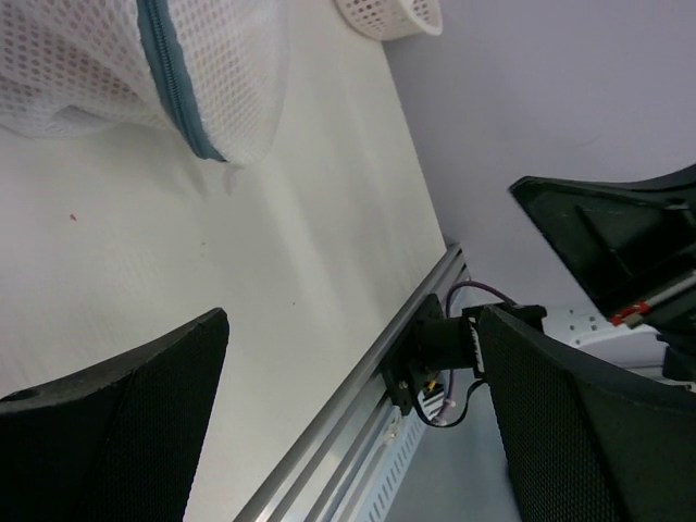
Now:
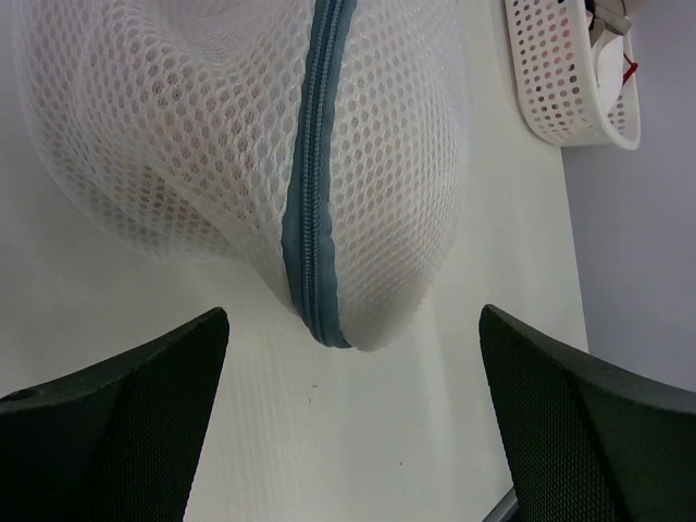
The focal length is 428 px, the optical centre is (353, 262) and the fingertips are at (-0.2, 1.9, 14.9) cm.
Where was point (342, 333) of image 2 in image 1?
[208, 137]
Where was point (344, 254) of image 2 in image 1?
[191, 59]
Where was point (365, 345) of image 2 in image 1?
[233, 151]
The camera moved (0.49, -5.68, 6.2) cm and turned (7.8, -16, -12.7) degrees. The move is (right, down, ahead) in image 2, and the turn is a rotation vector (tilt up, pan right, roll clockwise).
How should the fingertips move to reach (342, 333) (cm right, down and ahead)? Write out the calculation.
Match in image 1: (208, 137)
Lens distortion: small
Corrected for the turn = (208, 137) rotated by (-7.8, 16, 12.7) degrees = (356, 188)
Disparity in y = 188 - 333 = -145 px
Pixels from centre = 188 - 262 = -74 px
Depth = (focal length * move down - pixels from centre * move ahead) / disparity = (428 * (-5.68) - (-74) * 6.2) / (-145) = (-2431.04 - (-458.8)) / (-145) = -1972.24 / (-145) = 13.6 cm
Right of the camera = (x - centre x) * depth / focal length = (342 - 353) * 13.6 / 428 = -0.3 cm
Down from the camera = (y - centre y) * depth / focal length = (333 - 262) * 13.6 / 428 = 2.3 cm
Offset = (right, down, depth) - fingertips = (-0.3, 2.3, 13.6) - (-0.2, 1.9, 14.9) = (-0.1, 0.4, -1.3) cm
Would the fingertips close on that exact spot? yes
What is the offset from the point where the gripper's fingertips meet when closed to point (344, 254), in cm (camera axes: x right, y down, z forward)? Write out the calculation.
Match in image 1: (191, 59)
Lens distortion: small
Corrected for the turn = (191, 59) rotated by (-7.8, 16, 12.7) degrees = (359, 119)
Disparity in y = 119 - 254 = -135 px
Pixels from centre = 119 - 262 = -143 px
Depth = (focal length * move down - pixels from centre * move ahead) / disparity = (428 * (-5.68) - (-143) * 6.2) / (-135) = (-2431.04 - (-886.6)) / (-135) = -1544.44 / (-135) = 11.4 cm
Right of the camera = (x - centre x) * depth / focal length = (344 - 353) * 11.4 / 428 = -0.2 cm
Down from the camera = (y - centre y) * depth / focal length = (254 - 262) * 11.4 / 428 = -0.2 cm
Offset = (right, down, depth) - fingertips = (-0.2, -0.2, 11.4) - (-0.2, 1.9, 14.9) = (0.0, -2.1, -3.5) cm
Would the fingertips close on that exact spot? no
